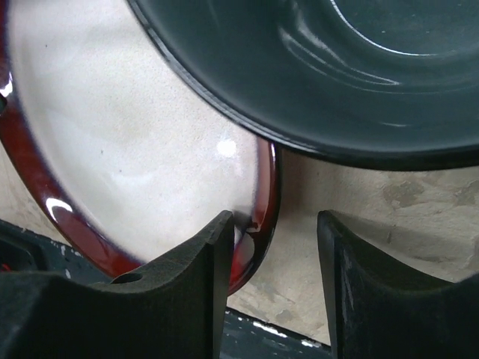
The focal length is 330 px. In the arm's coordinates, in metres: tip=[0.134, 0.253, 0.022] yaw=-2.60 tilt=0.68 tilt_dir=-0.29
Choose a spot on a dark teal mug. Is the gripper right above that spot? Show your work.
Dark teal mug: at (405, 67)
Going straight down, the gripper lands at: (275, 218)
Offset right in the picture ≈ 0.047 m
Offset up in the picture ≈ 0.066 m
Picture right, in the arm's axes = (cos(yaw), sin(yaw)) = (cos(-2.60), sin(-2.60)) = (-0.857, -0.516)
Picture up, in the arm's axes = (-sin(yaw), cos(yaw)) = (0.516, -0.857)
Move = offset right × picture right + offset up × picture up = 0.047 × (-0.857, -0.516) + 0.066 × (0.516, -0.857) = (-0.006, -0.081) m
Target = tip + move = (0.134, 0.253) + (-0.006, -0.081) = (0.128, 0.172) m
Distance to move = √((-0.006)² + (-0.081)²) = 0.081 m
Lined up (within 0.02 m)? 0.081 ≥ 0.02, so no
